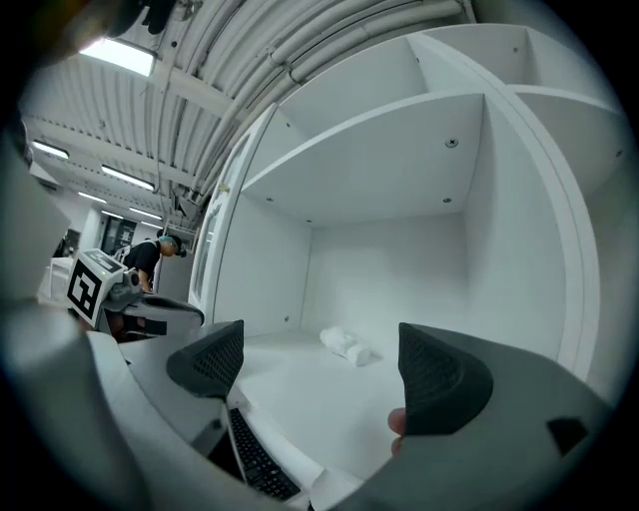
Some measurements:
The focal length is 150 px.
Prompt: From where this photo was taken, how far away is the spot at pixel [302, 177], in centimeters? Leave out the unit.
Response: 22.9

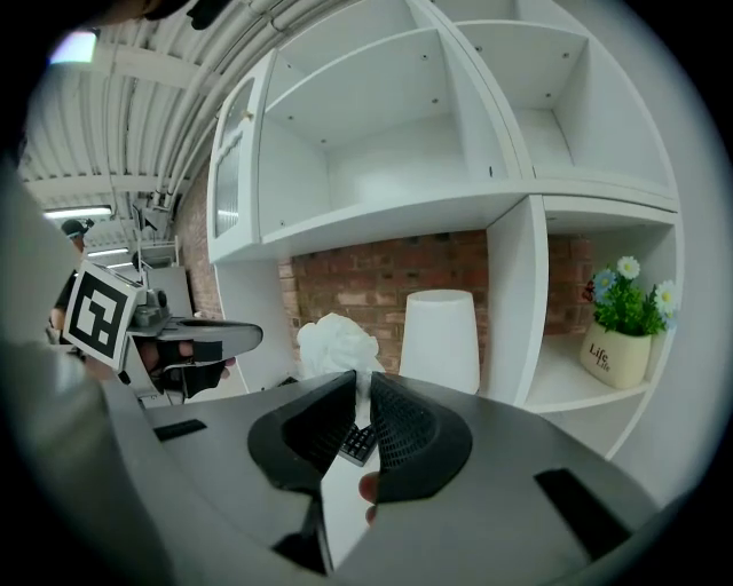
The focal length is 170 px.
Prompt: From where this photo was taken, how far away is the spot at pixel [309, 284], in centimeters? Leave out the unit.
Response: 67.3

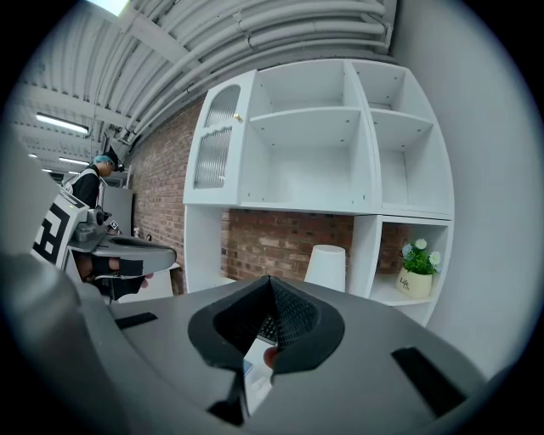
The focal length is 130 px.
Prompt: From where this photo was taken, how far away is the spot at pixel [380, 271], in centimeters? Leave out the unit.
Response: 49.4

